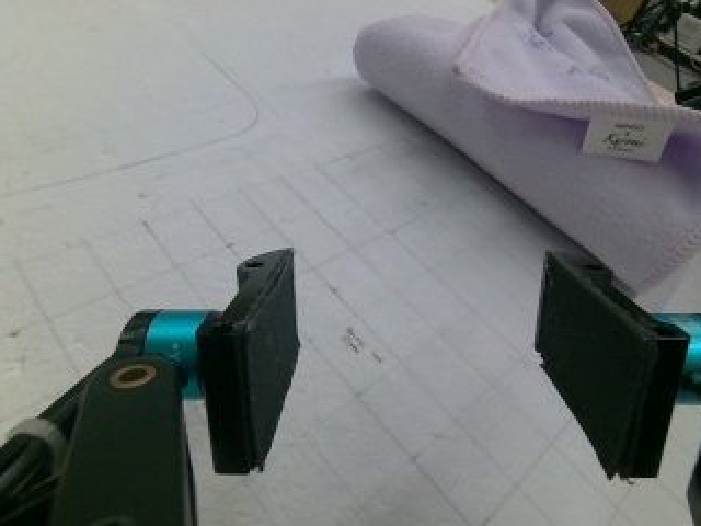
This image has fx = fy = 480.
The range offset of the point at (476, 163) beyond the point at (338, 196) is 4.2cm.
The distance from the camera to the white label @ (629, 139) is 17.7cm.
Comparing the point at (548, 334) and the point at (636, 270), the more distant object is the point at (636, 270).
